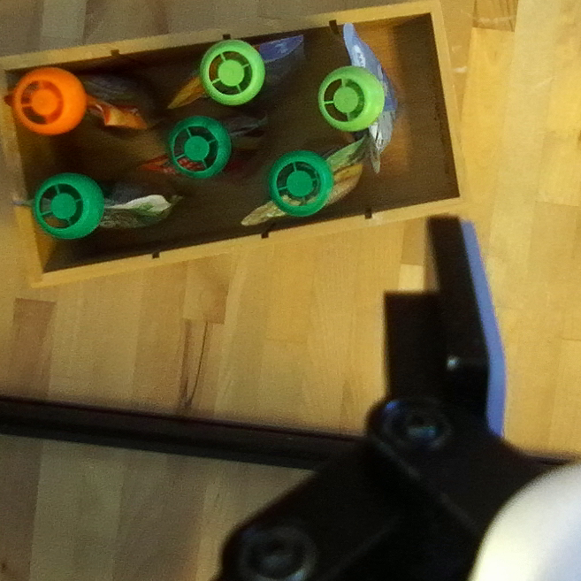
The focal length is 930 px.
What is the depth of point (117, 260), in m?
0.511
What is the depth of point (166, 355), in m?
0.626
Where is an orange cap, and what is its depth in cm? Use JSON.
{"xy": [49, 100], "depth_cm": 44.6}
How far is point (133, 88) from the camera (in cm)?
54.4
